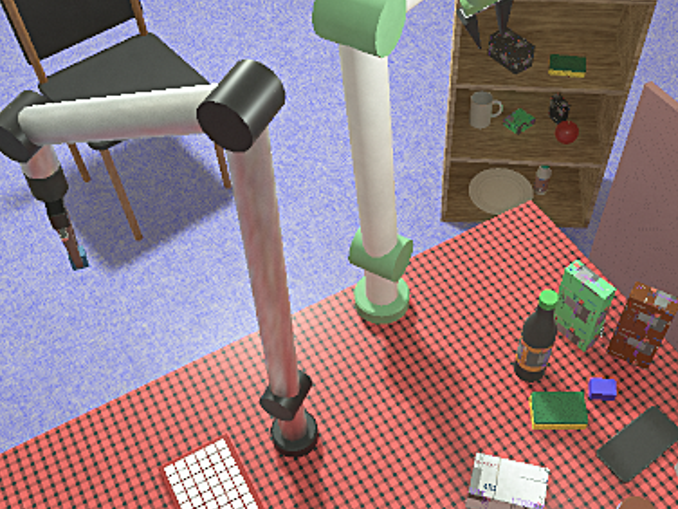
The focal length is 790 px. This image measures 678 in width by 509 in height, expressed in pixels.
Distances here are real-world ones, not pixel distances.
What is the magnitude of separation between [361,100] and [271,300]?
306 millimetres

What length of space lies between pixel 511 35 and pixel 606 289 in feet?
4.033

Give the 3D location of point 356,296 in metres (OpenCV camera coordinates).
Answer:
(0.034, 0.084, 1.548)

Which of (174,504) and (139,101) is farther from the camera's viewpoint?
(174,504)

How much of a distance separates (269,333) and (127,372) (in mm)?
1537

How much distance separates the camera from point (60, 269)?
2.771m

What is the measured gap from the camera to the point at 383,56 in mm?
1021

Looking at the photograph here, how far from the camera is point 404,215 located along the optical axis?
2.846 m

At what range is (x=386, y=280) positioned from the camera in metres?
1.472

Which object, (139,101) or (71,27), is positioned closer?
(139,101)

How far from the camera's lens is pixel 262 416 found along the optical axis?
1.434m

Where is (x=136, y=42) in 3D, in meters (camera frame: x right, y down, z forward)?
(-0.694, -0.725, 2.793)

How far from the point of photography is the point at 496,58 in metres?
2.390

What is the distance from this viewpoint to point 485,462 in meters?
1.285

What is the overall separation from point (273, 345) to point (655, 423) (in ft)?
2.381

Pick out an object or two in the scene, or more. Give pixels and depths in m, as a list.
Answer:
- sponge (558,410): 1.376 m
- box (507,488): 1.255 m

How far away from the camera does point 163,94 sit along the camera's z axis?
33.26 inches
